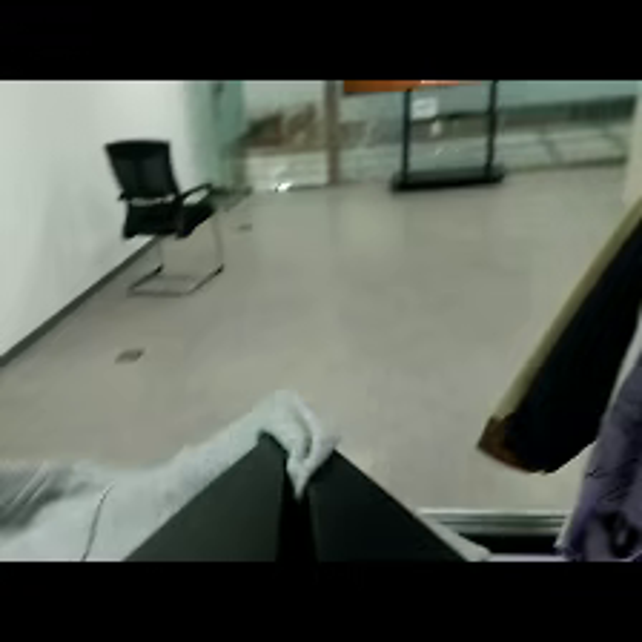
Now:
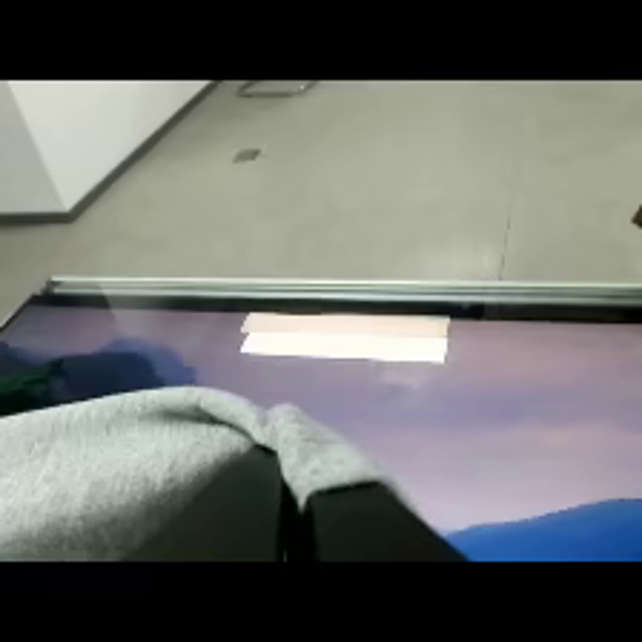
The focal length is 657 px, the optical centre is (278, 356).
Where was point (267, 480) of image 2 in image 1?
on the gripper
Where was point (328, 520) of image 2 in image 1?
on the gripper
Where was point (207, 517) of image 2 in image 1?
on the gripper
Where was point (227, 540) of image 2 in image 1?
on the gripper
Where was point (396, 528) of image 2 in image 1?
on the gripper
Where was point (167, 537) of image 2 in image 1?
on the gripper
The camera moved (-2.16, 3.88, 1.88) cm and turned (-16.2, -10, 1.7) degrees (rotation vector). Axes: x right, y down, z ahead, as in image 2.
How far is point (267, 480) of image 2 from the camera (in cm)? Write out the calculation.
Same point in image 1: it moves with the camera, so can't triangulate
Depth by eye ≈ 16.3 cm
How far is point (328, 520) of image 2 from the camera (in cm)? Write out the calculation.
Same point in image 1: it moves with the camera, so can't triangulate
Depth by eye ≈ 13.7 cm
